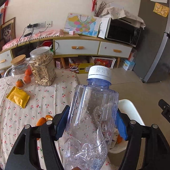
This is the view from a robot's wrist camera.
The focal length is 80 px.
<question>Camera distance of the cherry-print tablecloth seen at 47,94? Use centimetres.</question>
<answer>~29.8 centimetres</answer>
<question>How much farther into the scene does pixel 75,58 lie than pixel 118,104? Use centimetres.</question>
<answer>~58.7 centimetres</answer>
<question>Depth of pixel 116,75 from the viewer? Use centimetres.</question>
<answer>~101.0 centimetres</answer>
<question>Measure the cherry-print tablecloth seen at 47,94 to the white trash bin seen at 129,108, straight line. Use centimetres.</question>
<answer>~40.9 centimetres</answer>
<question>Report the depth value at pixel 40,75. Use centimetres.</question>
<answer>~30.2 centimetres</answer>
